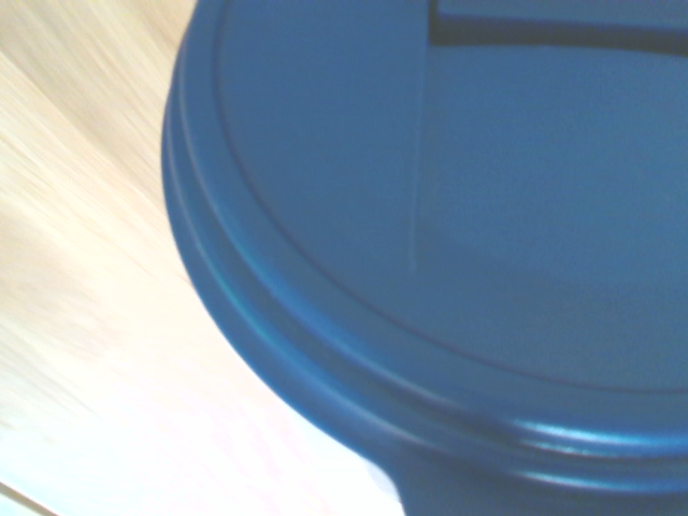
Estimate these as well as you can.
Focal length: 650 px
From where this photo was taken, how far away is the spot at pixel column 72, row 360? Approximately 394 mm
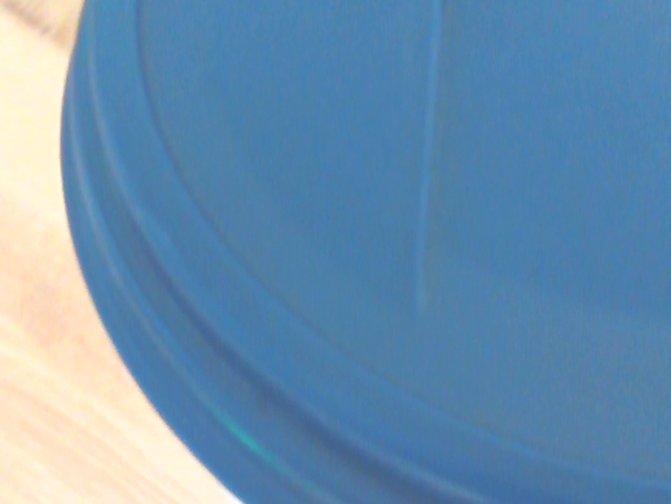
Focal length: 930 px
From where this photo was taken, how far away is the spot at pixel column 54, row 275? Approximately 383 mm
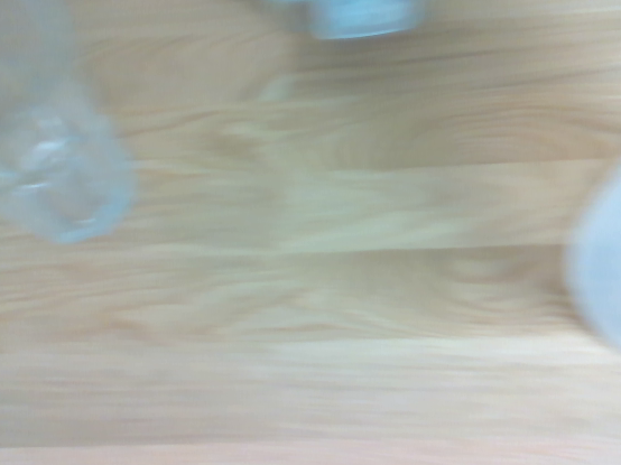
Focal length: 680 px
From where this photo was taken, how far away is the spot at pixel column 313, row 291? Approximately 370 mm
